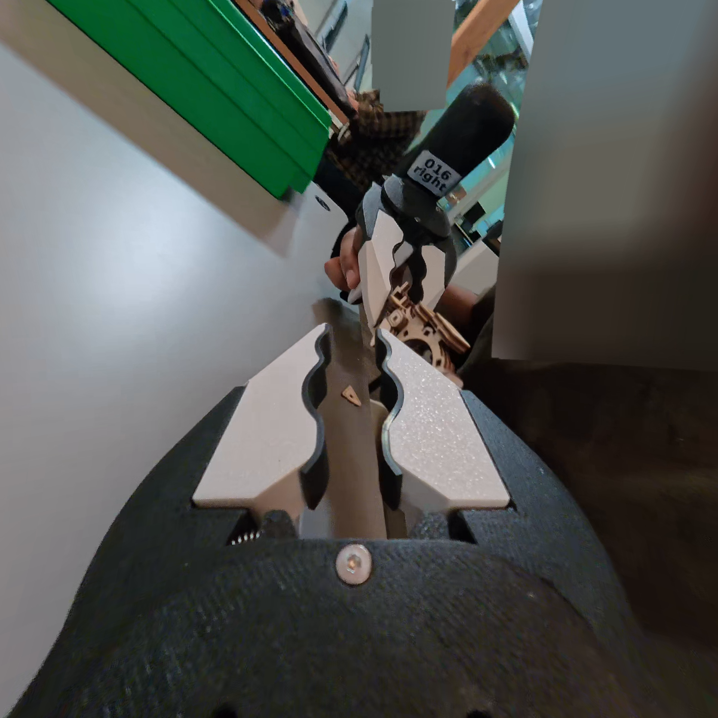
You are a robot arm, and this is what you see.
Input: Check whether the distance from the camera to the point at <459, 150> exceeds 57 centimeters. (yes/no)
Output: no
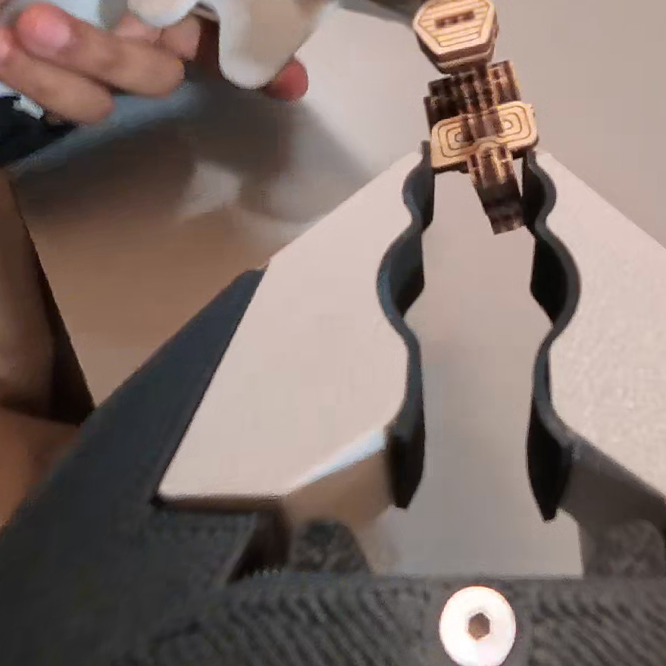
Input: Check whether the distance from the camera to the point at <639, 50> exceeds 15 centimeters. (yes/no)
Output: yes
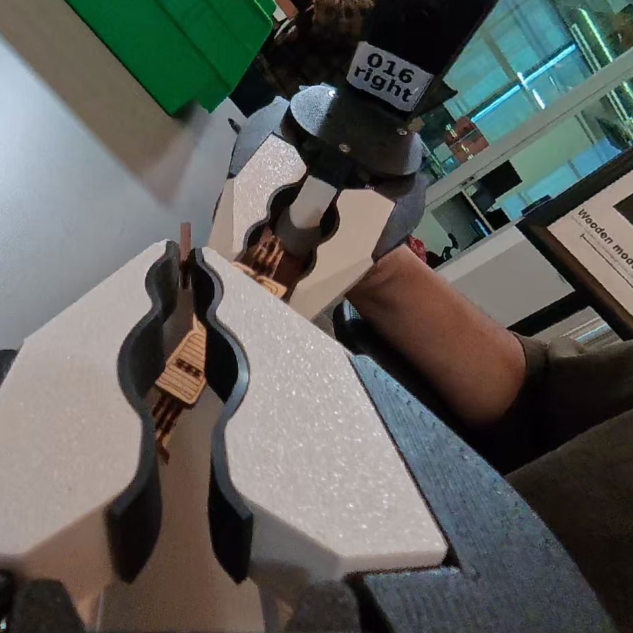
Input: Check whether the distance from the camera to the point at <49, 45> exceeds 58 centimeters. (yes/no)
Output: no
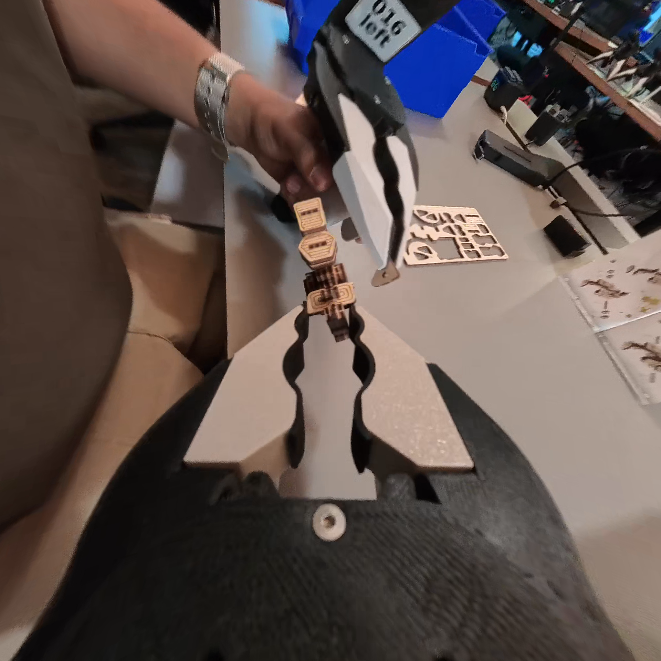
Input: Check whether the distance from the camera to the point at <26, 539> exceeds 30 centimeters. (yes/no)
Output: no
